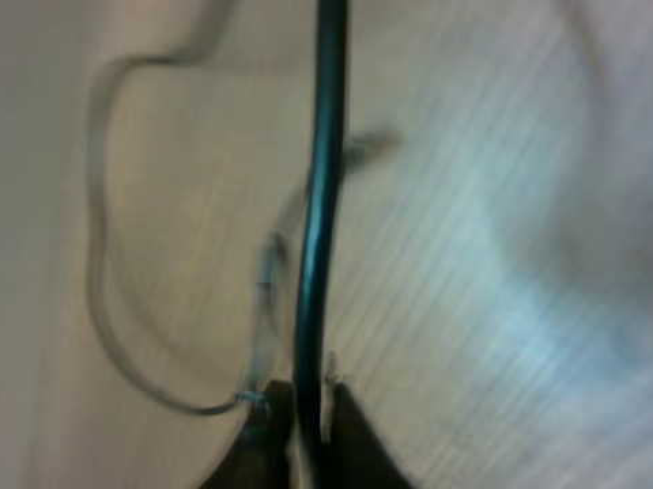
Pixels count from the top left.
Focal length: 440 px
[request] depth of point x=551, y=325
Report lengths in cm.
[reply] 17.9 cm
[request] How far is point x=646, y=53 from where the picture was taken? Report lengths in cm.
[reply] 14.9 cm
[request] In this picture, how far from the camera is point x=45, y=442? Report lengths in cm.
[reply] 49.4 cm
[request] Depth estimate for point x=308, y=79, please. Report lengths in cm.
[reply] 22.4 cm
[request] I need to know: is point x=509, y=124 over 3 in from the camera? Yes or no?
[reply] yes
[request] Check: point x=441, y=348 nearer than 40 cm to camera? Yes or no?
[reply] yes
